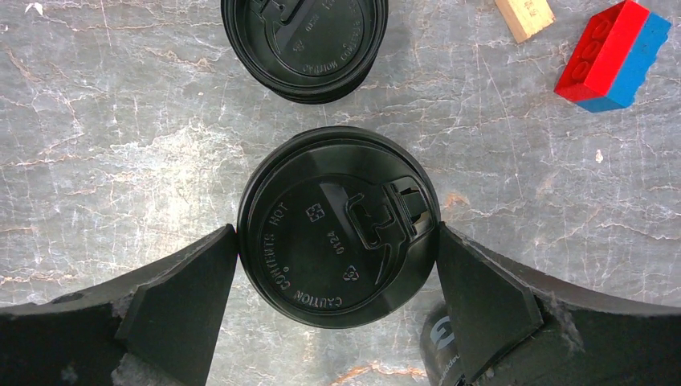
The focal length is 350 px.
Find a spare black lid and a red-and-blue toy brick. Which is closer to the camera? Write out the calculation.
Spare black lid: at (305, 36), depth ≈ 20.6 cm
Red-and-blue toy brick: at (613, 55), depth ≈ 24.0 cm
Comparison: 20.6 < 24.0
Answer: spare black lid
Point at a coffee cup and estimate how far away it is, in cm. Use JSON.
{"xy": [338, 233], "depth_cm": 14.0}
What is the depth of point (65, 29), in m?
0.24
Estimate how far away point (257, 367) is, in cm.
28.1
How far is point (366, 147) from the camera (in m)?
0.14
